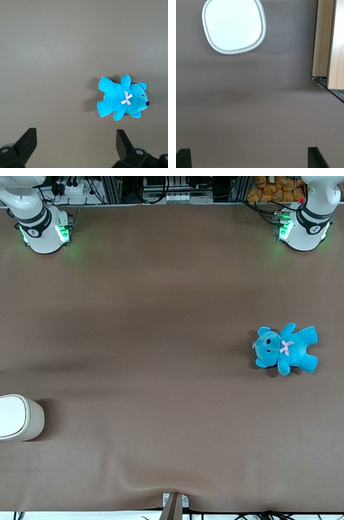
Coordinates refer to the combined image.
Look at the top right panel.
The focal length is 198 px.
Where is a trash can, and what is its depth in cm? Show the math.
Location: (234, 21)
Edge pixels: (204, 28), (264, 15)
Size in the image = √((264 - 204)² + (28 - 15)²) = 61 px
Actual size ≈ 13.0 cm
Depth = focal length · actual size / size in the image = 198 · 13.0 / 61 = 42.2 cm
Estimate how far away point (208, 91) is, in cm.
57.9
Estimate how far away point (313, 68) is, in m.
0.545
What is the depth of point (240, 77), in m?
0.570
